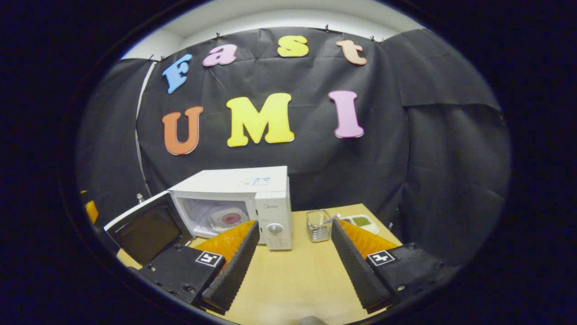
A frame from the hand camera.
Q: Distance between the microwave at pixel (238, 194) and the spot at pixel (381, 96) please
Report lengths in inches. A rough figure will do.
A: 39
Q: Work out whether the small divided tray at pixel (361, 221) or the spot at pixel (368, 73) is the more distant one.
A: spot at pixel (368, 73)
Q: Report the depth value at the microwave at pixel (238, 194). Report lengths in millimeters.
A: 378
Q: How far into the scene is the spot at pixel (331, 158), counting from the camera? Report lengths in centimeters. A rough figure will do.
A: 76
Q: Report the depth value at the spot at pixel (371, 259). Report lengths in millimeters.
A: 59
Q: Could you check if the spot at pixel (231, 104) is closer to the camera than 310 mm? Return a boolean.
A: False
